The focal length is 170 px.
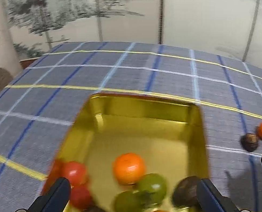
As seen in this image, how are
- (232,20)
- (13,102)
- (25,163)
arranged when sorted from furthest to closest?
(232,20) → (13,102) → (25,163)

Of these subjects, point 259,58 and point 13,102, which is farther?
point 259,58

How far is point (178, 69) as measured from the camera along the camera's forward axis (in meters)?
0.42

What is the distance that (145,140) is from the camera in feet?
0.82

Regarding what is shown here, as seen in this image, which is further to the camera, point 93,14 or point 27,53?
point 27,53

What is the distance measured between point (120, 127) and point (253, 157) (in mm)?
235

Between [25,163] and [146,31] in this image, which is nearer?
[25,163]

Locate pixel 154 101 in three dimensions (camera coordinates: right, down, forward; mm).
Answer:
(37, -8, 256)

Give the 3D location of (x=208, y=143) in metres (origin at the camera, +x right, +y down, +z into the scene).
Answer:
(0.126, 0.057, 0.241)

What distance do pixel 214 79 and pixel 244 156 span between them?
0.23 meters

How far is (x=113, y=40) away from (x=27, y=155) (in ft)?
3.29

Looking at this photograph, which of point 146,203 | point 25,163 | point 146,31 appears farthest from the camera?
point 146,31

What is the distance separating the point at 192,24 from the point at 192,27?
1.6 centimetres

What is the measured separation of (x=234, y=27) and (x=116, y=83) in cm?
75.2

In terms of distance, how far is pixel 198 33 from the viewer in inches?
30.53

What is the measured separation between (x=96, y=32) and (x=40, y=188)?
3.763ft

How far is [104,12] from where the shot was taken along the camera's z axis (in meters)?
0.98

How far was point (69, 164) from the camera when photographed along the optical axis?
7.40 inches

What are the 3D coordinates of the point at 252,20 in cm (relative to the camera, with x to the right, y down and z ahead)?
(61.9, -48.6, 60.6)

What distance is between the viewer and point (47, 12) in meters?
1.04

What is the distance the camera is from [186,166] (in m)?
0.21

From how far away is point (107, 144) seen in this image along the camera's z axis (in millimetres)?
245

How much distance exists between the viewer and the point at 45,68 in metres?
0.48
